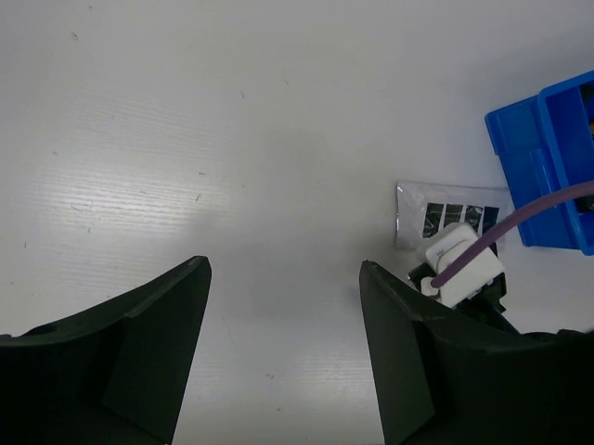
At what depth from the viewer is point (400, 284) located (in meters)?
0.113

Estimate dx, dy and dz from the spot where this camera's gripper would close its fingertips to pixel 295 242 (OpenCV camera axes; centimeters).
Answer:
(0.5, 0.2, 26.0)

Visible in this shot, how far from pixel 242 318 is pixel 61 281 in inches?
7.14

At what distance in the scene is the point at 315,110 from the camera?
41.3 cm

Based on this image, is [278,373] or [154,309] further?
[278,373]

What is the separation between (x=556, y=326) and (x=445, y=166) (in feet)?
0.934

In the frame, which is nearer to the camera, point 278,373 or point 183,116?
point 183,116

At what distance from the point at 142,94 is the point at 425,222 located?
0.352 m

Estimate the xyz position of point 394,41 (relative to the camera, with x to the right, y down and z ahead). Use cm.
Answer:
(11.9, -22.4, 43.8)

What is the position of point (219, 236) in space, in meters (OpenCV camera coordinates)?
(-0.082, 0.012, 0.388)

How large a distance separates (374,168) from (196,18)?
0.254 metres

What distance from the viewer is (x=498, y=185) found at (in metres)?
0.479

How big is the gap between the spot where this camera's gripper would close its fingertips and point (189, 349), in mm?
47

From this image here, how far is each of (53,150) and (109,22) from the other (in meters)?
0.139

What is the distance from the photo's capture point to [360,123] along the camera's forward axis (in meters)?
0.427

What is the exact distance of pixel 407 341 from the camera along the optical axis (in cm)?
8.4

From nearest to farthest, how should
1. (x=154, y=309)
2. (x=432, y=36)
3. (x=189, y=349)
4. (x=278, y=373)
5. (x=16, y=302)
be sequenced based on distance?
(x=154, y=309)
(x=189, y=349)
(x=16, y=302)
(x=278, y=373)
(x=432, y=36)

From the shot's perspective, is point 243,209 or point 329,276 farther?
point 329,276

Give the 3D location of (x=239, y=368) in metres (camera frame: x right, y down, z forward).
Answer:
(-0.062, 0.155, 0.395)

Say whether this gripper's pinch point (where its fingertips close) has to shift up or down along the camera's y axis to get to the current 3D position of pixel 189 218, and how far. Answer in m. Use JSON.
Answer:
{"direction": "up", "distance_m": 0.025}

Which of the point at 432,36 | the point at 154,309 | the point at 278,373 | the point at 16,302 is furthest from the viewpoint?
the point at 432,36

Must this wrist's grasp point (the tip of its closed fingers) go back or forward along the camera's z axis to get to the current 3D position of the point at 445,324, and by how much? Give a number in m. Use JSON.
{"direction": "back", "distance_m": 0.069}

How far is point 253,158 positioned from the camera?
0.396 meters

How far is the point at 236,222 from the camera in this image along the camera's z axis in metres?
0.392

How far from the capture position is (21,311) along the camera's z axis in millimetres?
342

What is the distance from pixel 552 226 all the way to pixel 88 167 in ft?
1.720

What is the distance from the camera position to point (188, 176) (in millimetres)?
379
